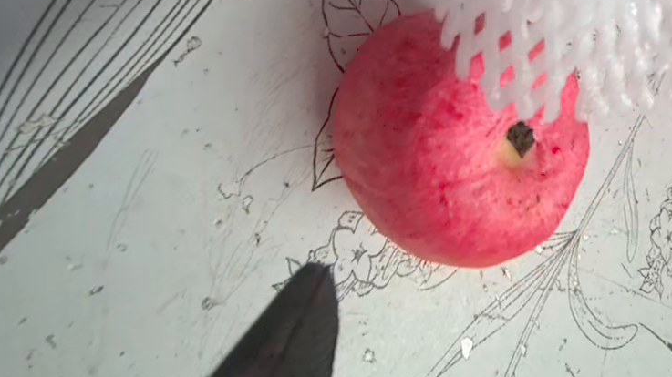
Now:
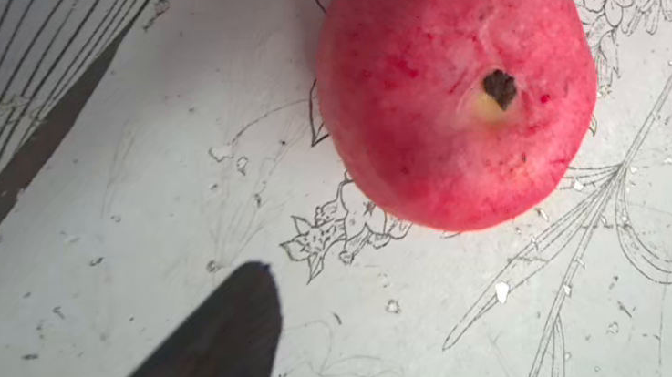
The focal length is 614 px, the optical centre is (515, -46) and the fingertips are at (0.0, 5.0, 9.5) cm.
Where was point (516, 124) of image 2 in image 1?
[531, 170]
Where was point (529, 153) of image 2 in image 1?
[541, 195]
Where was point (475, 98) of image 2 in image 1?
[502, 144]
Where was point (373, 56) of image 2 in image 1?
[423, 100]
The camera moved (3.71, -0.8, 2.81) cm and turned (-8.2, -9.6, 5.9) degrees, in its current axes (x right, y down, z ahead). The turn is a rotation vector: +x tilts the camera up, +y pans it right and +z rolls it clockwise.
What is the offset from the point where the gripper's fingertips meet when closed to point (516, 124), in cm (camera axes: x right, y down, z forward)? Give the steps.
Same point in image 1: (531, 170)
Lens distortion: small
Without the rotation = (531, 170) rotated by (8.2, 9.6, -5.9) degrees = (650, 71)
Parallax in x = 650 - 516 = 134 px
Pixels from centre = 650 - 515 = 135 px
Depth = (focal length * move right - pixels from centre * move ahead) / parallax = (614 * 3.71 - 135 * 2.81) / 134 = (2277.94 - 379.35) / 134 = 1898.59 / 134 = 14.2 cm
Right of the camera ~ 0.0 cm
Down from the camera ~ 3.7 cm
From the fingertips = (right, down, depth) - fingertips = (0.0, 3.7, 14.2) - (0.0, 5.0, 9.5) = (0.0, -1.3, 4.7) cm
Between the fingers? no
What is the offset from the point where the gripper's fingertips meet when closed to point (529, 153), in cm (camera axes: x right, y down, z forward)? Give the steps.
Same point in image 1: (541, 195)
Lens distortion: small
Without the rotation = (541, 195) rotated by (8.2, 9.6, -5.9) degrees = (662, 94)
Parallax in x = 662 - 529 = 133 px
Pixels from centre = 662 - 515 = 147 px
Depth = (focal length * move right - pixels from centre * move ahead) / parallax = (614 * 3.71 - 147 * 2.81) / 133 = (2277.94 - 413.07) / 133 = 1864.87 / 133 = 14.0 cm
Right of the camera ~ 0.3 cm
Down from the camera ~ 4.3 cm
From the fingertips = (right, down, depth) - fingertips = (0.3, 4.3, 14.0) - (0.0, 5.0, 9.5) = (0.3, -0.7, 4.5) cm
Between the fingers? no
